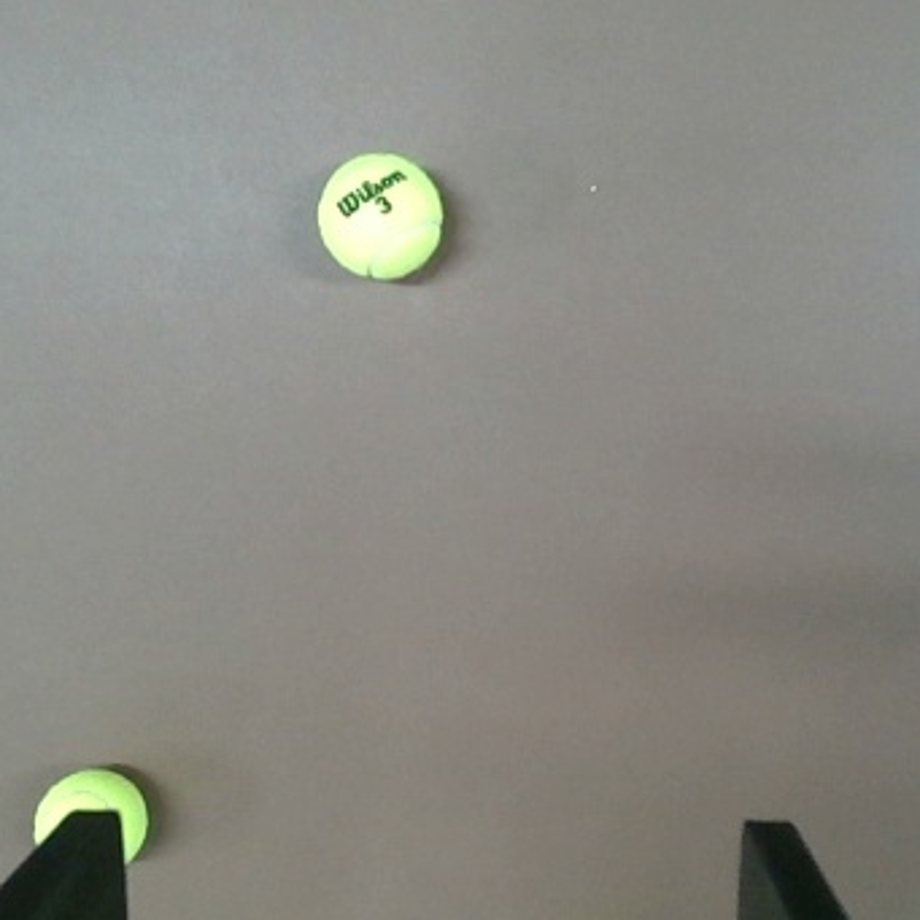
Prompt: To grasp the ball at x=379, y=209, what opening width is needed? Answer in m.
Response: 0.066

